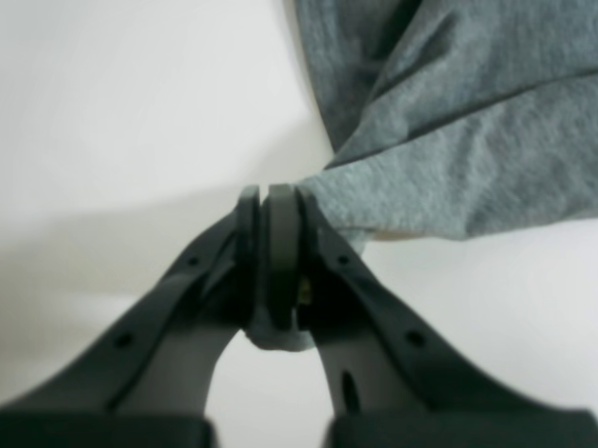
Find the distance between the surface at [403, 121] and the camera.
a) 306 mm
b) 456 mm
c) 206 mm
c) 206 mm
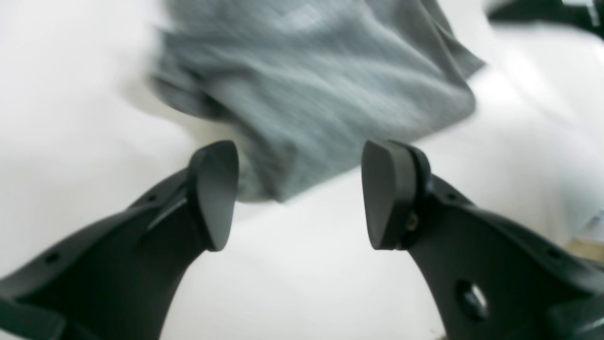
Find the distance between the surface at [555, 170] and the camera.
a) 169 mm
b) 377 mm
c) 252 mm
c) 252 mm
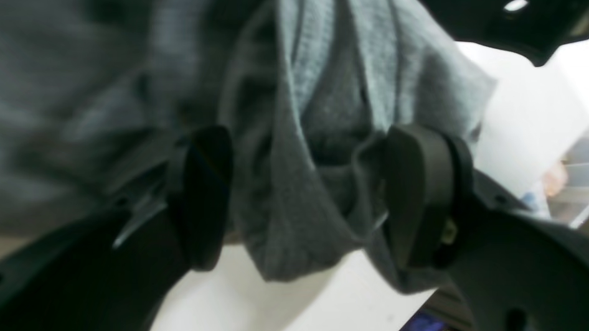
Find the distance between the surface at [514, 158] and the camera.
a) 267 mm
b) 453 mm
a) 267 mm
